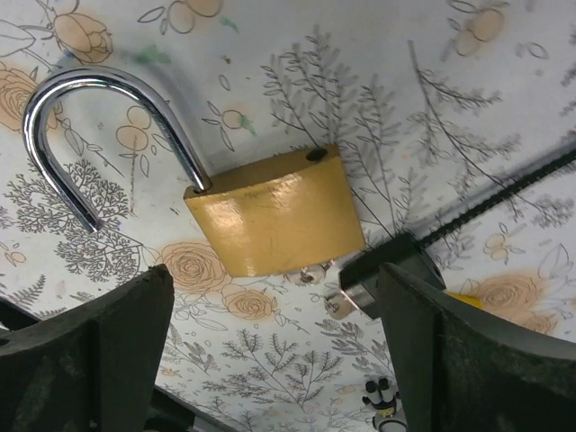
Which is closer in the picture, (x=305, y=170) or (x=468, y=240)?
(x=305, y=170)

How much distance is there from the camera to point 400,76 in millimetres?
142

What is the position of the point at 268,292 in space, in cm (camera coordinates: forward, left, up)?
(21.6, 1.1, -4.2)

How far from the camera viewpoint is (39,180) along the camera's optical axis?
166 mm

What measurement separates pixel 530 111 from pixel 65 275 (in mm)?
232

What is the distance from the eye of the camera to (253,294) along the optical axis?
0.217 m

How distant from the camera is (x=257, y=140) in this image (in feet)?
0.515

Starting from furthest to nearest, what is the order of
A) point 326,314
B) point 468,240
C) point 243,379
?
point 243,379
point 326,314
point 468,240

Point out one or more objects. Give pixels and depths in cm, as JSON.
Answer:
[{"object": "black-headed key", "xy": [366, 263], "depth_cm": 19.2}, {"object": "brass padlock", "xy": [269, 211], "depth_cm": 15.7}]

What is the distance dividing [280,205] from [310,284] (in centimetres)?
7.3

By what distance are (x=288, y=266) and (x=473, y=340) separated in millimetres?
107

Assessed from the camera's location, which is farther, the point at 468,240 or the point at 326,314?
the point at 326,314

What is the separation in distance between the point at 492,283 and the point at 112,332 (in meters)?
0.198

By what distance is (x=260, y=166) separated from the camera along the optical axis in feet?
0.520

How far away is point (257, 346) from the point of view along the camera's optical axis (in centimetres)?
24.9

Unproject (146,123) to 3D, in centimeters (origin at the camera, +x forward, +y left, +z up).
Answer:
(15.1, 5.6, 3.6)

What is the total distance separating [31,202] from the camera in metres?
0.174

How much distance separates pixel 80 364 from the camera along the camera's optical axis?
76 millimetres
